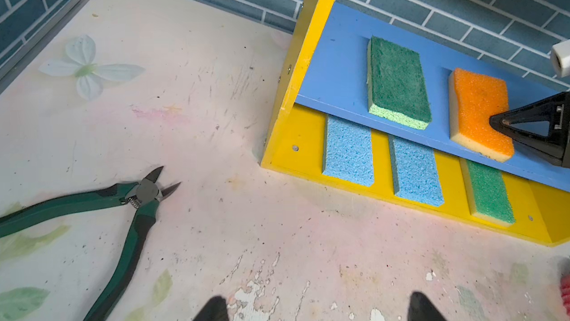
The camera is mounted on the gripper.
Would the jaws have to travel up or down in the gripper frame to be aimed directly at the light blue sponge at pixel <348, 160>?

down

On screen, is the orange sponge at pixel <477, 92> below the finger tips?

no

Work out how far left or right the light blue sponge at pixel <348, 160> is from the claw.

0.054 m to the right

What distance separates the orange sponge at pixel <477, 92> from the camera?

about 0.394 m

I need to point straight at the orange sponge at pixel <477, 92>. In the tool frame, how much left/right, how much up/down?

0.217 m to the right, then 0.046 m down

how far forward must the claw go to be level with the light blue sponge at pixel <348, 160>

about 0.318 m

